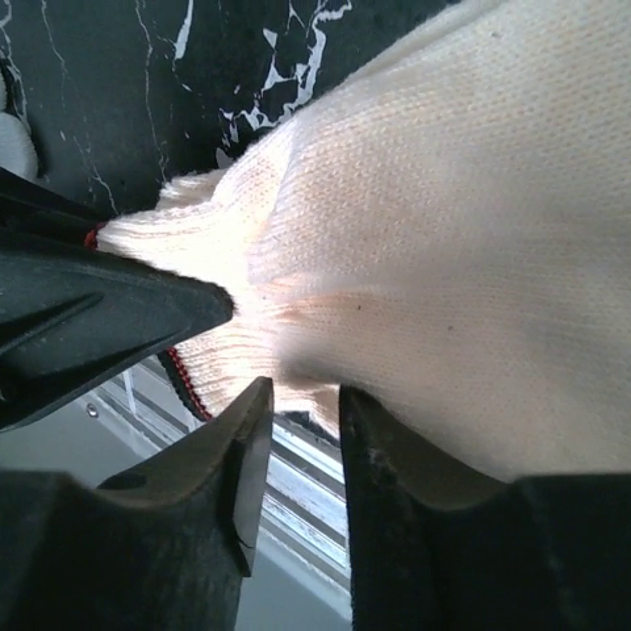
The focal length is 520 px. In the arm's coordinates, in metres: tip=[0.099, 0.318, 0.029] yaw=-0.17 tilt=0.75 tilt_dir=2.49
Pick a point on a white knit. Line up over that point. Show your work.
White knit: pixel (481, 237)
Spot straight below the gripper: (306, 388)
Error right in the image: about 0.045 m
Error up in the image: about 0.061 m
Image right, in the arm's axes = (cos(yaw), sin(yaw)) = (cos(-0.17), sin(-0.17)) = (0.986, -0.169)
Image up, in the arm's axes = (-sin(yaw), cos(yaw)) = (0.169, 0.986)
Move = error right * image right + error up * image up = 0.045 * (0.986, -0.169) + 0.061 * (0.169, 0.986) = (0.055, 0.053) m
New position = tip + move = (0.099, 0.318) + (0.055, 0.053) = (0.154, 0.371) m
Length of the move = sqrt(0.055^2 + 0.053^2) = 0.076 m
Already lined up (within 0.02 m)? 0.076 >= 0.02, so no
